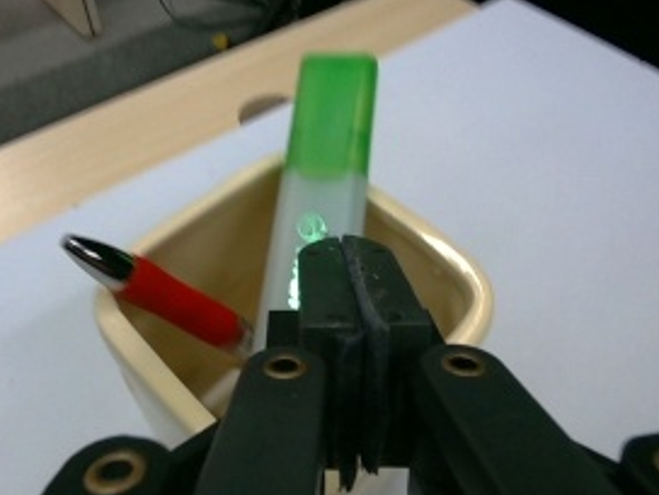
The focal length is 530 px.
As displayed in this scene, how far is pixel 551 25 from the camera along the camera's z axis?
0.434 metres

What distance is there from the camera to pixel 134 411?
0.222 meters

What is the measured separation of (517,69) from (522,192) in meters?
0.126

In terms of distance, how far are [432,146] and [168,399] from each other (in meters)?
0.272

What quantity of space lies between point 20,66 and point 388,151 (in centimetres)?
147.9

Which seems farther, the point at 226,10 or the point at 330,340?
the point at 226,10

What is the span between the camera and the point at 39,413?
0.217 metres

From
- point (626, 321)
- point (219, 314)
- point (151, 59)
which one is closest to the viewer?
point (219, 314)

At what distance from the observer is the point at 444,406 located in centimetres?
6.4

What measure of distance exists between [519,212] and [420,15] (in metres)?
0.250

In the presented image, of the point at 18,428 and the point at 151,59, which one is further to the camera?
the point at 151,59

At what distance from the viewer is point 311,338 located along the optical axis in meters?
0.079

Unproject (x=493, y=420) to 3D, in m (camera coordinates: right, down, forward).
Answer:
(0.019, 0.020, 0.061)

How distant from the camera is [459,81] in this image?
0.382 meters

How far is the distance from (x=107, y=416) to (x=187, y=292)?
11.8cm

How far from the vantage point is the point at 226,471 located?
0.052 meters

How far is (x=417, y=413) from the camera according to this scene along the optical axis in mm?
77

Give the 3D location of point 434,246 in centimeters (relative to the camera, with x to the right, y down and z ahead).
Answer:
(2.9, 0.0, 14.6)

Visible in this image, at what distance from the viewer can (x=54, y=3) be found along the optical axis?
1555 mm

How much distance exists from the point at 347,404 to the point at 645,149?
1.149ft

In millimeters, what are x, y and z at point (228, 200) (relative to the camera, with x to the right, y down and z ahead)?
(-30, -14, 152)

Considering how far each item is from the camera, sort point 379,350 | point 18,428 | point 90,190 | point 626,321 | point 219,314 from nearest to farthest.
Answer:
1. point 379,350
2. point 219,314
3. point 18,428
4. point 626,321
5. point 90,190

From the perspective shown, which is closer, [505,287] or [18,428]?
[18,428]
